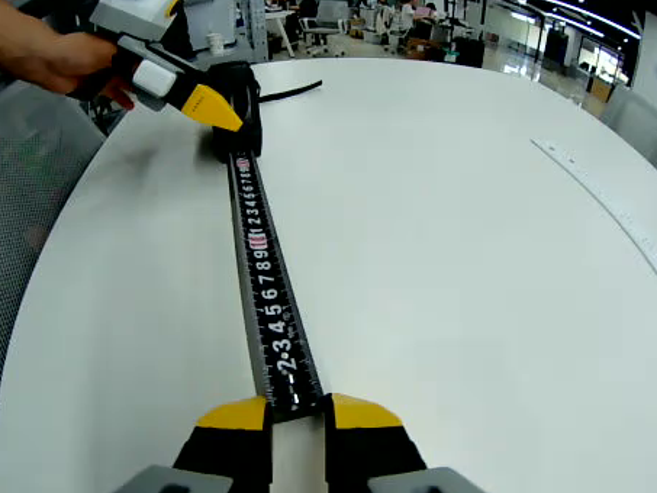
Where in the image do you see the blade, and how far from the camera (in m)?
(270,287), 0.151 m

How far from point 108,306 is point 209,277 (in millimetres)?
71

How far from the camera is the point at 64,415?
100 mm

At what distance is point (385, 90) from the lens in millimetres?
430

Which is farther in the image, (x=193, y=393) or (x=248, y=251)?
(x=248, y=251)

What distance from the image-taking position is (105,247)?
0.618 feet

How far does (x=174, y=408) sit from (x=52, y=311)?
0.125 m

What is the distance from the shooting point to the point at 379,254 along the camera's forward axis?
0.626ft

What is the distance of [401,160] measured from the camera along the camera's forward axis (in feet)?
0.898

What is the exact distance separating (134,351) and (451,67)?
834 millimetres

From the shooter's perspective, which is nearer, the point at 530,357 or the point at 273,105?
the point at 530,357

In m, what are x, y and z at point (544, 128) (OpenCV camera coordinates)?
(0.373, -0.201, 0.401)

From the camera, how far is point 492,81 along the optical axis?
0.588 meters

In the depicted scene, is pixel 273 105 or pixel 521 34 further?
pixel 521 34

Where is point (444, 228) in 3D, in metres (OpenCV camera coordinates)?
(0.083, -0.013, 0.210)

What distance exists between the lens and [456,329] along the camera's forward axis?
15.4cm

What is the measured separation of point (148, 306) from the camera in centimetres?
15.6

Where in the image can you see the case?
(241, 112)

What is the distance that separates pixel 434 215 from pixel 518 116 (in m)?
0.375
